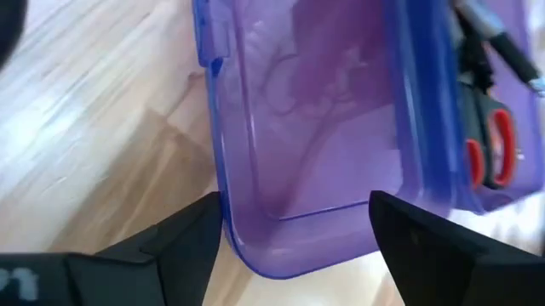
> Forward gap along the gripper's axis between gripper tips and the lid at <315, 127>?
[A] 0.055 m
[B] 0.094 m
[A]
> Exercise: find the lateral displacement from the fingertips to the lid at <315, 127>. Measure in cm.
Right 1.3 cm.
